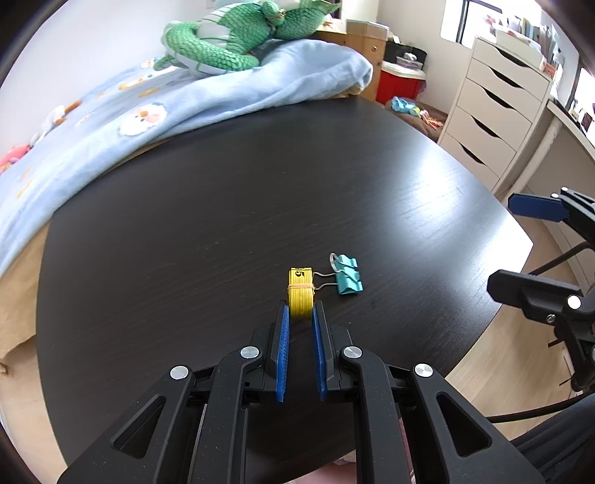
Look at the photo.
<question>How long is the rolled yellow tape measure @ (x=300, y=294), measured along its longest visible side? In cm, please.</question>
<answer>2.7 centimeters.</answer>
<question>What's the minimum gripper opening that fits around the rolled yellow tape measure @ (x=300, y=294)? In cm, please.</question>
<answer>1.4 centimeters.</answer>
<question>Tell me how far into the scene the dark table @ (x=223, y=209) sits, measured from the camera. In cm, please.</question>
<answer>19.1 centimeters.</answer>
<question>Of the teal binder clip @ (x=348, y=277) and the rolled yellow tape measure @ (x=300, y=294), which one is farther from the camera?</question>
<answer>The teal binder clip.</answer>
